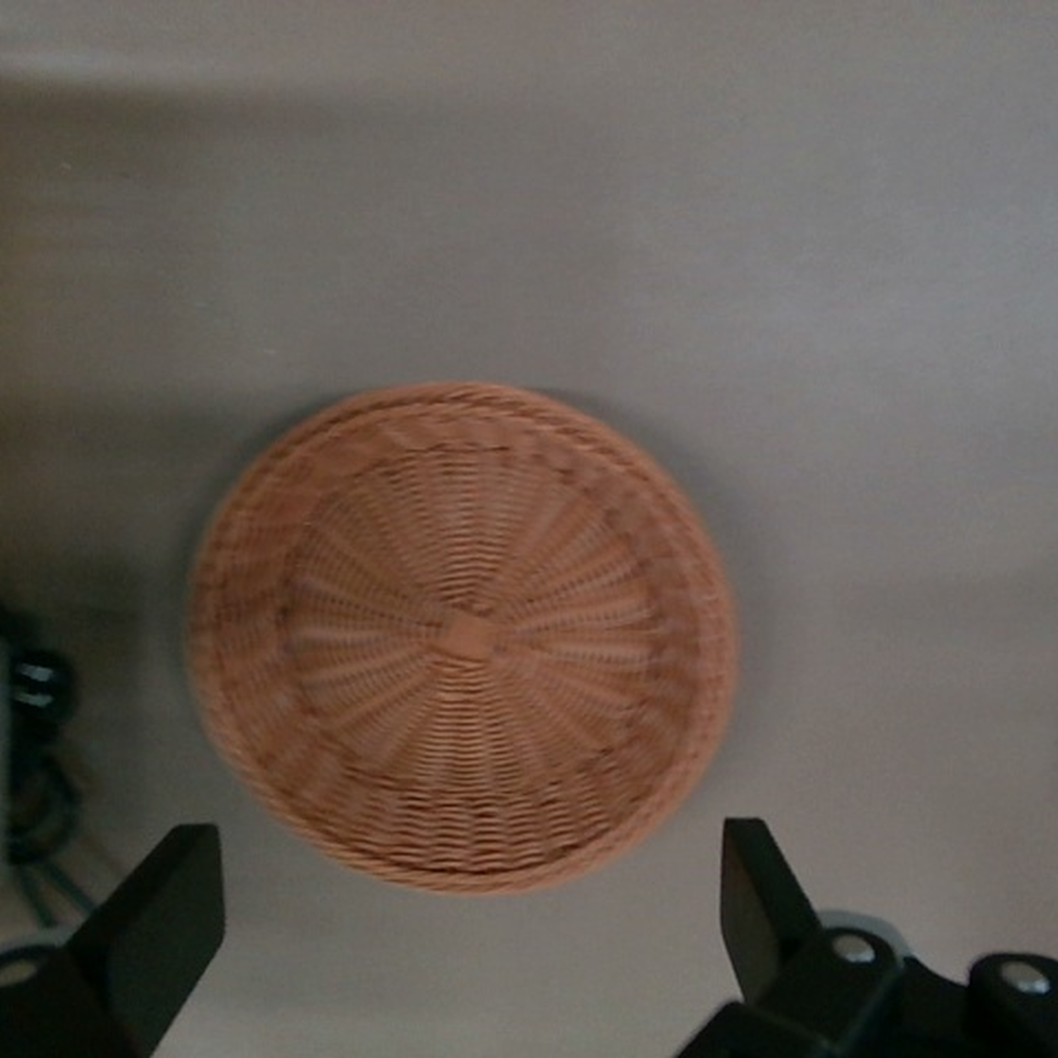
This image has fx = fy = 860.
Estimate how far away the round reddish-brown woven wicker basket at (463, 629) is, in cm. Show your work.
Real span ≈ 29.0 cm
Edges: (190, 638), (735, 638)
Span in the image = 735 - 190 = 545 px
Depth = focal length · real span / span in the image = 860 · 29.0 / 545 = 45.8 cm
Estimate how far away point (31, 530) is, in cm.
50.1
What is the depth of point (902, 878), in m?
0.558
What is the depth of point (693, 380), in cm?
47.9
